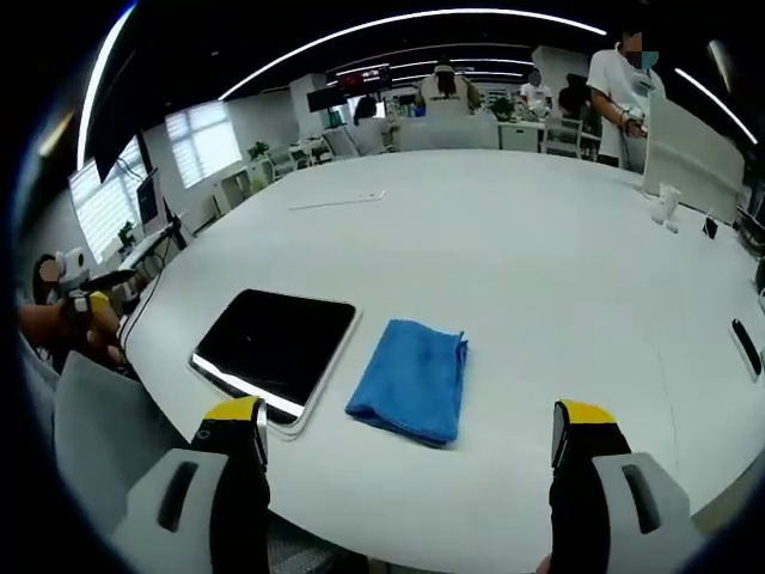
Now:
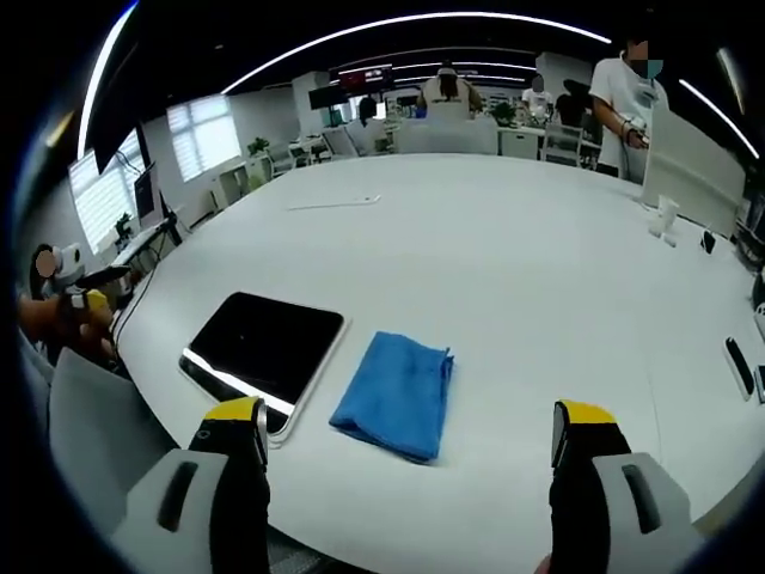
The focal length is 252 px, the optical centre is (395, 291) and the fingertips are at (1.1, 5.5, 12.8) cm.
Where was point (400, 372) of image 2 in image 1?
[414, 358]
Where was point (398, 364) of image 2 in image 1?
[412, 351]
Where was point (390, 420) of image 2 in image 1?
[407, 406]
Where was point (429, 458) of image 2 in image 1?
[447, 441]
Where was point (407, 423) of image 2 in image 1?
[424, 408]
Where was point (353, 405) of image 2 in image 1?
[369, 393]
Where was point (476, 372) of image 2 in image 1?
[489, 356]
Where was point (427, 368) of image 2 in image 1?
[442, 354]
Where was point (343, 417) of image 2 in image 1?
[360, 405]
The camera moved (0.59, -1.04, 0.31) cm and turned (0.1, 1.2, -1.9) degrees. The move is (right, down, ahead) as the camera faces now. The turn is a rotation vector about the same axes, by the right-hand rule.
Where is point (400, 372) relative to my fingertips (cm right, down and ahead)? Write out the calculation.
Match in image 1: (414, 358)
Lens distortion: too large to triangulate
Depth by eye ≈ 19.9 cm
Right of the camera ≈ 0.4 cm
Down from the camera ≈ 6.6 cm
From the fingertips = (right, down, depth) - fingertips = (0.4, 6.6, 19.9) - (1.1, 5.5, 12.8) = (-0.7, 1.1, 7.1) cm
Between the fingers? no
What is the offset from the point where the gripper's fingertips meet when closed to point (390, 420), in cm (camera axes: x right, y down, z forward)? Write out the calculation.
Match in image 1: (407, 406)
Lens distortion: too large to triangulate
Depth by eye ≈ 16.6 cm
Right of the camera ≈ -0.4 cm
Down from the camera ≈ 9.4 cm
From the fingertips = (right, down, depth) - fingertips = (-0.4, 9.4, 16.6) - (1.1, 5.5, 12.8) = (-1.5, 3.9, 3.8) cm
Between the fingers? no
